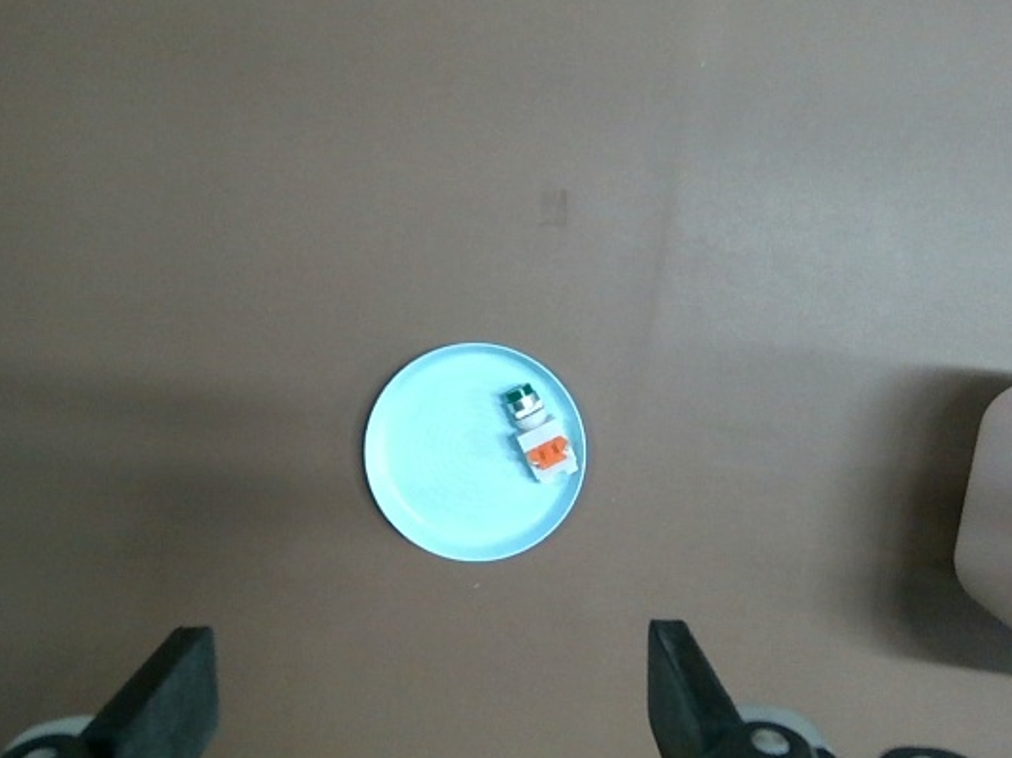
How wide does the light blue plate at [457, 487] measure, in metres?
Best guess: 0.186m.
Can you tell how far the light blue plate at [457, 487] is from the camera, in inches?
24.7in from the camera.
